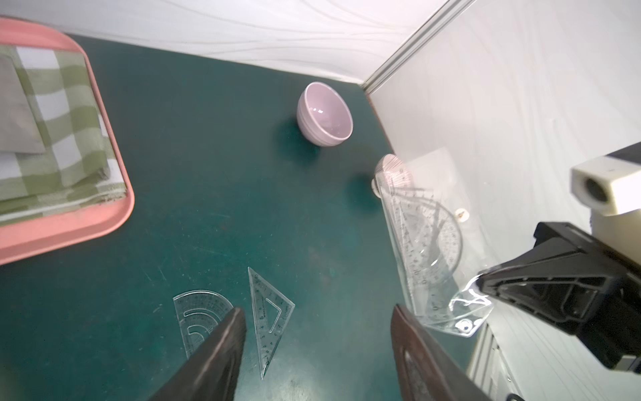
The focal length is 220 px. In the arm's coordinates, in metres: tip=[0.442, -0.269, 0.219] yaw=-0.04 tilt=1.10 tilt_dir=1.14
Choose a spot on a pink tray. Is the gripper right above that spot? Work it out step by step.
Pink tray: at (115, 221)
Spot straight below the gripper: (201, 323)
Error right in the image ≈ -0.100 m
Error up in the image ≈ 0.081 m
Image right, in the arm's axes = (cos(yaw), sin(yaw)) = (cos(-0.04), sin(-0.04)) = (0.999, -0.040)
Image up, in the arm's axes = (-sin(yaw), cos(yaw)) = (0.040, 0.999)
Move = error right * image right + error up * image up = -0.100 * (0.999, -0.040) + 0.081 * (0.040, 0.999) = (-0.097, 0.085) m
Target = tip + move = (0.442, -0.269) + (-0.097, 0.085) = (0.345, -0.184) m
Distance to move = sqrt((-0.097)^2 + 0.085^2) = 0.129 m
Lined up (within 0.02 m)? 0.129 >= 0.02, so no
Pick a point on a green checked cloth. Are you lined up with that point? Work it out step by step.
Green checked cloth: at (58, 115)
Spot straight below the gripper: (201, 323)
Error right in the image ≈ -0.172 m
Error up in the image ≈ 0.164 m
Image right, in the arm's axes = (cos(yaw), sin(yaw)) = (cos(-0.04), sin(-0.04)) = (0.999, -0.040)
Image up, in the arm's axes = (-sin(yaw), cos(yaw)) = (0.040, 0.999)
Move = error right * image right + error up * image up = -0.172 * (0.999, -0.040) + 0.164 * (0.040, 0.999) = (-0.165, 0.171) m
Target = tip + move = (0.442, -0.269) + (-0.165, 0.171) = (0.277, -0.098) m
Distance to move = sqrt((-0.165)^2 + 0.171^2) = 0.238 m
Lined up (within 0.02 m)? 0.238 >= 0.02, so no
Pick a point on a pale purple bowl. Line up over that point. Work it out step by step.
Pale purple bowl: at (325, 116)
Spot straight below the gripper: (201, 323)
Error right in the image ≈ 0.144 m
Error up in the image ≈ 0.342 m
Image right, in the arm's axes = (cos(yaw), sin(yaw)) = (cos(-0.04), sin(-0.04)) = (0.999, -0.040)
Image up, in the arm's axes = (-sin(yaw), cos(yaw)) = (0.040, 0.999)
Move = error right * image right + error up * image up = 0.144 * (0.999, -0.040) + 0.342 * (0.040, 0.999) = (0.158, 0.336) m
Target = tip + move = (0.442, -0.269) + (0.158, 0.336) = (0.600, 0.067) m
Distance to move = sqrt(0.158^2 + 0.336^2) = 0.371 m
Lined up before the move (within 0.02 m)? 0.371 >= 0.02, so no
